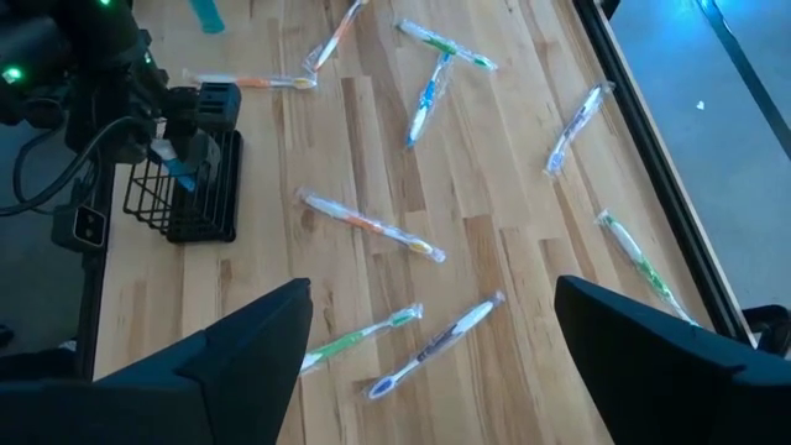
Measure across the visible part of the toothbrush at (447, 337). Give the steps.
Actual size ≈ 19.8 cm
Edges: (368, 398), (503, 294)
Apparent size = √((503 − 368)² + (398 − 294)²) = 170 px
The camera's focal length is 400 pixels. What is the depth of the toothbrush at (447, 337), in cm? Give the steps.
Distance from the camera = focal length × actual size / apparent size = 400 × 19.8 / 170 = 46.6 cm
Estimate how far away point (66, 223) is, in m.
0.447
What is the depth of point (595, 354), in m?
0.089
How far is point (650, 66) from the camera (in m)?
1.772
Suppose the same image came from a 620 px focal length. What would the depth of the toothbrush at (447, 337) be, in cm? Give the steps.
Distance from the camera = focal length × actual size / apparent size = 620 × 19.8 / 170 = 72.2 cm
